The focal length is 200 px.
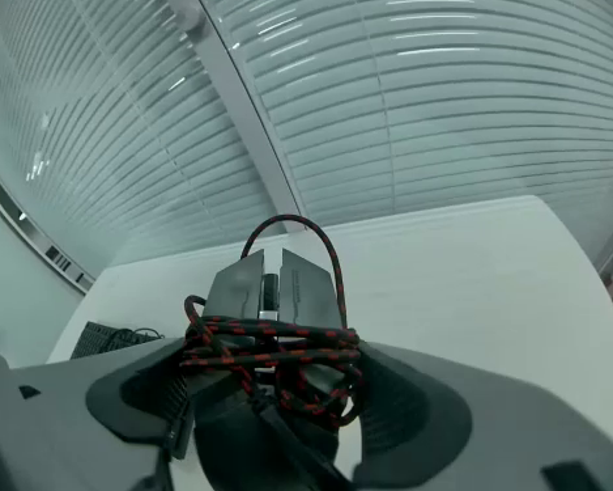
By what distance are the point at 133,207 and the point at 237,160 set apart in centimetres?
30.6

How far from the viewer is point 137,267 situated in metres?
0.456

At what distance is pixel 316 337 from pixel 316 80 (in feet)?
0.892

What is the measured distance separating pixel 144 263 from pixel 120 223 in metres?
0.140

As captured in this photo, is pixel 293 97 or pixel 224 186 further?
pixel 224 186

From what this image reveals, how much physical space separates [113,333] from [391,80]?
61.0cm

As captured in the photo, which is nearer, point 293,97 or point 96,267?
point 293,97

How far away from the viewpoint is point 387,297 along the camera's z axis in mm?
231

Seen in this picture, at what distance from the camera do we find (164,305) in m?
0.319

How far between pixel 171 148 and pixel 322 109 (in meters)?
0.255

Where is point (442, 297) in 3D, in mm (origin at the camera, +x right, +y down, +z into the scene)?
(160, 60, 212)

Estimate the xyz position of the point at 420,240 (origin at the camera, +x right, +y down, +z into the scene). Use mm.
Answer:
(162, -7, 271)

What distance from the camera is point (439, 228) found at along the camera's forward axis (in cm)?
27.6

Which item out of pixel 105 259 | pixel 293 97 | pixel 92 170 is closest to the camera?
pixel 293 97

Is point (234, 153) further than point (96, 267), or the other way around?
point (96, 267)

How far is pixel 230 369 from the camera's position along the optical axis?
0.252 feet

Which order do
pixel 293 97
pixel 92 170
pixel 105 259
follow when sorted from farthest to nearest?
pixel 105 259 > pixel 92 170 > pixel 293 97

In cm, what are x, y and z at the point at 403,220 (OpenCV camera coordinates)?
(15.2, -3.8, 30.2)

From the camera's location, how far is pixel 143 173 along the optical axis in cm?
29.5

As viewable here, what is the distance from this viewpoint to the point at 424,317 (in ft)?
0.669

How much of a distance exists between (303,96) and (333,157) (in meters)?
0.096

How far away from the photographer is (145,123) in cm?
22.9

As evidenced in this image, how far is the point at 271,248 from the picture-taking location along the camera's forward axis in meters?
0.347
